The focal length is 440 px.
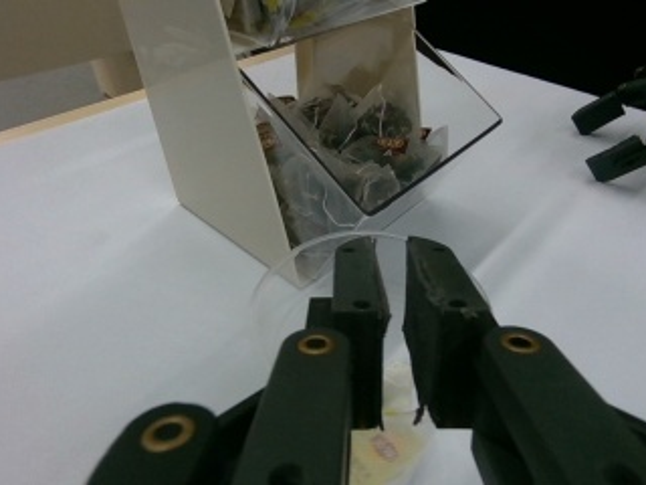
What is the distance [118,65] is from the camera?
5.984ft

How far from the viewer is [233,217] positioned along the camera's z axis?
0.270m

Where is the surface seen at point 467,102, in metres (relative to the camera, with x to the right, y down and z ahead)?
(0.088, -0.085, 0.260)

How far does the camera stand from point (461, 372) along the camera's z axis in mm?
78

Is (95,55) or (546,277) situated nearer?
(546,277)

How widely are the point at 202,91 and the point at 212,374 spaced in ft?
0.458

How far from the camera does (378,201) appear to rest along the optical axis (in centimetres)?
19.7

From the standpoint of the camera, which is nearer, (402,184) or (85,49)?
(402,184)

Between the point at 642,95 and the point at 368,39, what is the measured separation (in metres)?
0.255

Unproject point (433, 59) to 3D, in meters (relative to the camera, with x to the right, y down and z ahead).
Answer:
(0.069, -0.115, 0.271)

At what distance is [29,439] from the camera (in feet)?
0.650

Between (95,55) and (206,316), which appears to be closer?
(206,316)

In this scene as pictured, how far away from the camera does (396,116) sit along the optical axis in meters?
0.285

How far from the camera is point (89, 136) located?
40.5 cm

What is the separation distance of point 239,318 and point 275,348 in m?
0.029

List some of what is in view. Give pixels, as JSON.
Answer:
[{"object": "yellowish tea bag", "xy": [386, 445]}]

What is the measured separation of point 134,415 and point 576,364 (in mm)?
217

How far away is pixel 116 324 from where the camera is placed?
0.244m
